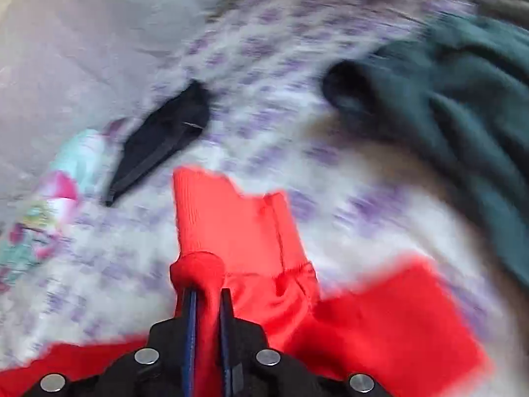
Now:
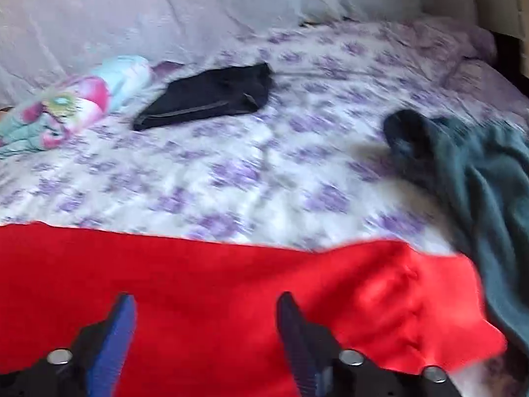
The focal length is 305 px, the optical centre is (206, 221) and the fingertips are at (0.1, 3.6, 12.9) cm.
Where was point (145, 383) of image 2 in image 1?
out of view
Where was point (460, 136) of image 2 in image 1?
[402, 61]
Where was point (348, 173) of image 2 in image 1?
[307, 164]
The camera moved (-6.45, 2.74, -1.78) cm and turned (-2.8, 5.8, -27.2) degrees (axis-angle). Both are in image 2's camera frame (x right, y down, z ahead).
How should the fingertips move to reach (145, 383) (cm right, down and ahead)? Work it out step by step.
In image 1: out of view, so can't triangulate
Depth by eye ≈ 15.0 cm
Right of the camera ≈ -3.4 cm
Down from the camera ≈ 9.0 cm
Offset = (right, down, depth) − fingertips = (-3.4, 9.0, 15.0) − (0.1, 3.6, 12.9) = (-3.5, 5.4, 2.1) cm
Would the fingertips close on that exact spot? no
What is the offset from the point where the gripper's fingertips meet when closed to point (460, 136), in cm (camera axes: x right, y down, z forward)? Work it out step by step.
In image 1: (402, 61)
Lens distortion: too large to triangulate
Depth by eye ≈ 19.9 cm
Right of the camera ≈ 23.3 cm
Down from the camera ≈ -7.9 cm
Offset = (right, down, depth) − fingertips = (23.3, -7.9, 19.9) − (0.1, 3.6, 12.9) = (23.2, -11.5, 7.0) cm
Would the fingertips close on that exact spot? no
